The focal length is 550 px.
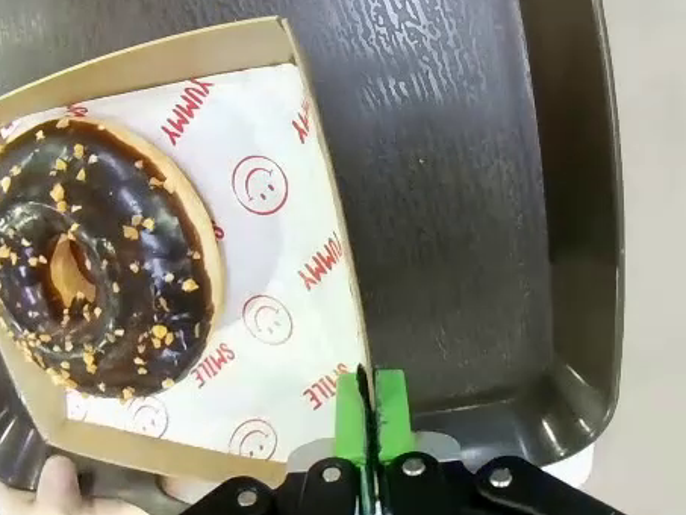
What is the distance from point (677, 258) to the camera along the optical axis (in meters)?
0.420

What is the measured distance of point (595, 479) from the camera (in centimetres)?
51.0

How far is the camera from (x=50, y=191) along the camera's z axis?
148mm

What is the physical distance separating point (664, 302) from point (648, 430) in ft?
0.490

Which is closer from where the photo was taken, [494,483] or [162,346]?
[494,483]

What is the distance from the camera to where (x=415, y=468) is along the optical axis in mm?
105

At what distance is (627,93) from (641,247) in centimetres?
13.0

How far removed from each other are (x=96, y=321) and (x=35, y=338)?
0.027 m

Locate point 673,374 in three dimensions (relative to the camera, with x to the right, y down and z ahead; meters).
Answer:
(0.324, 0.115, 0.463)

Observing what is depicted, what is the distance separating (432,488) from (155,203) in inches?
4.03

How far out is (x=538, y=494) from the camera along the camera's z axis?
95 millimetres

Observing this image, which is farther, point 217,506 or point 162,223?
point 162,223

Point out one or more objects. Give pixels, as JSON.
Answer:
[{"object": "serving tray", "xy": [476, 105]}]

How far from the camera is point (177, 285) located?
0.150 metres

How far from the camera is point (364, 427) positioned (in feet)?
0.416

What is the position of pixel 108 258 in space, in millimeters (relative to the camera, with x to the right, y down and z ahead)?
(-67, 0, 148)

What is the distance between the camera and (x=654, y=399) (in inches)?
18.60
